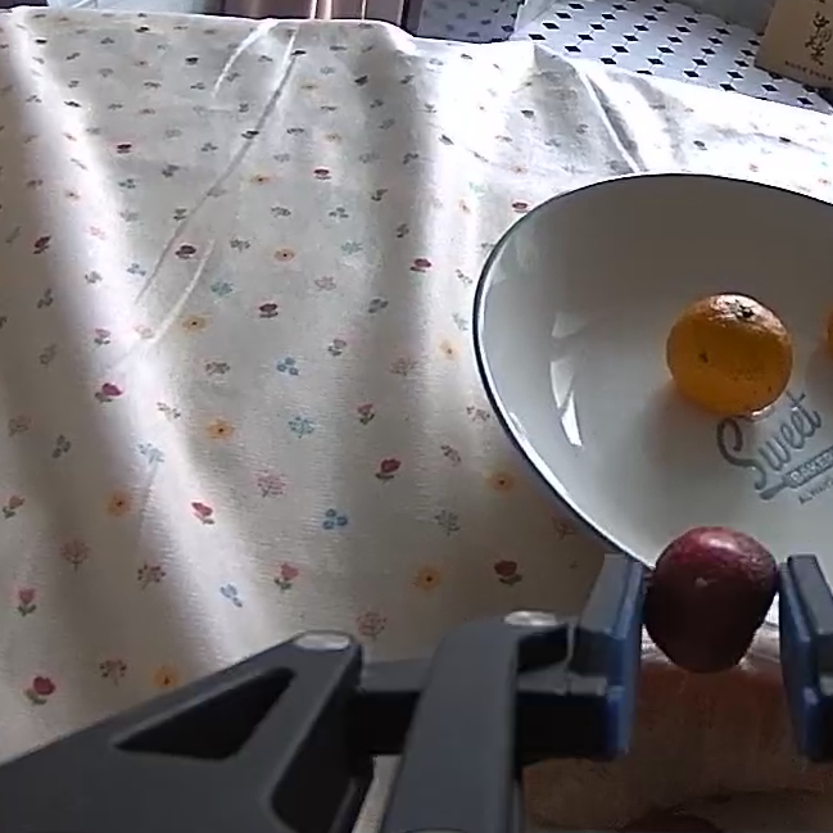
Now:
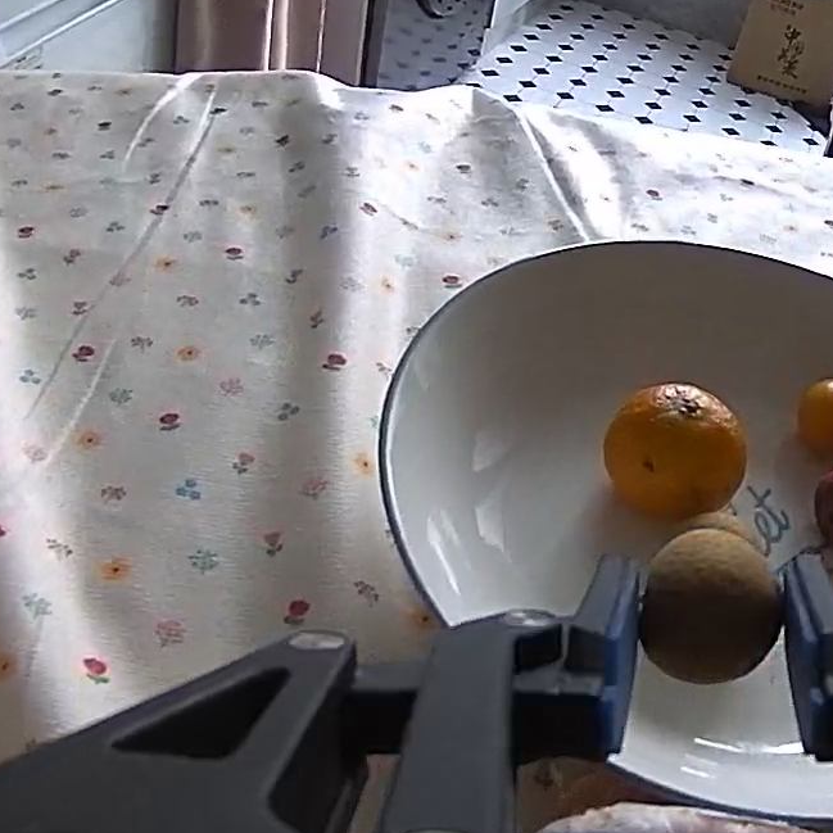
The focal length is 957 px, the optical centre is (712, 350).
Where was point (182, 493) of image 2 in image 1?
[282, 369]
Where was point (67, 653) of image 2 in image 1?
[178, 496]
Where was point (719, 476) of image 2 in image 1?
[765, 374]
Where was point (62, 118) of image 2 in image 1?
[151, 52]
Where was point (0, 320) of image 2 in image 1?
[106, 220]
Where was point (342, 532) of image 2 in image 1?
[429, 403]
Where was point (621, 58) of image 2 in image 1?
[652, 39]
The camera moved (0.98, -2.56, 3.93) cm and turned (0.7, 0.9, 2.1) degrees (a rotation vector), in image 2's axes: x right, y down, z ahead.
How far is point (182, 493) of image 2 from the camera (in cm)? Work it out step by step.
In image 1: (282, 369)
Lens distortion: too large to triangulate
Depth ≈ 23.6 cm
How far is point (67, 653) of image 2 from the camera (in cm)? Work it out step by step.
In image 1: (178, 496)
Lens distortion: too large to triangulate
Depth ≈ 18.1 cm
